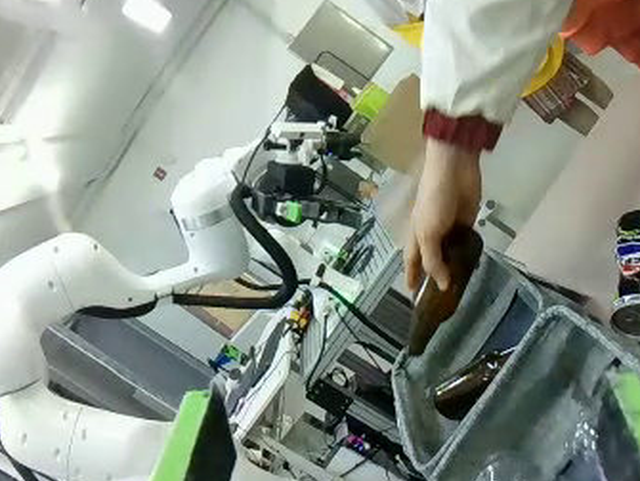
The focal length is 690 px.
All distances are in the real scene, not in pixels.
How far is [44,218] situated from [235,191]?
3.929 metres

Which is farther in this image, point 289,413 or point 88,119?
point 88,119

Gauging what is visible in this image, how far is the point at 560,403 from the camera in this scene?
0.574m

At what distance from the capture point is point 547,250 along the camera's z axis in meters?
0.899

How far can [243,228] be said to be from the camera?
1.037m

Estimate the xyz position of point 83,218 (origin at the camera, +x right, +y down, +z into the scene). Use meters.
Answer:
(-1.868, -0.161, 5.273)

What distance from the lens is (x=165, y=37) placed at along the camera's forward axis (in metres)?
4.538

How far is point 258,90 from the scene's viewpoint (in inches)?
200.73

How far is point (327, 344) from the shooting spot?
89.45 inches

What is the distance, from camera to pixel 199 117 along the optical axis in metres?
5.146

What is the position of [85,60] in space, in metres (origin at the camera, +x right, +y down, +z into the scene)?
(-1.321, -0.983, 3.639)

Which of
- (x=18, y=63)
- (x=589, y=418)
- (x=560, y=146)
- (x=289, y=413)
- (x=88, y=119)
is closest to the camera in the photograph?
(x=589, y=418)

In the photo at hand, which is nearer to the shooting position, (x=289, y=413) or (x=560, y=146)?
(x=560, y=146)

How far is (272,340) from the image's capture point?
9.009ft

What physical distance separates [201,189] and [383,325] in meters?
1.379

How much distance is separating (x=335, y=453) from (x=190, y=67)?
354.5 cm

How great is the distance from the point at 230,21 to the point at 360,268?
3.203 meters

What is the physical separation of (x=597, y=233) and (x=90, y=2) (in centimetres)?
314.7

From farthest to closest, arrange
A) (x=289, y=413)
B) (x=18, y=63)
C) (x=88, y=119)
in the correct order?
(x=88, y=119) → (x=18, y=63) → (x=289, y=413)

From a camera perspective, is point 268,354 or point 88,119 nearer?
point 268,354

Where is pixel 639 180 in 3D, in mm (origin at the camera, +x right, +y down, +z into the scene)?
(380, -71, 769)

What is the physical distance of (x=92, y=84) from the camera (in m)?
3.965

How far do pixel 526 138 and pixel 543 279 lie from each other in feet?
5.003
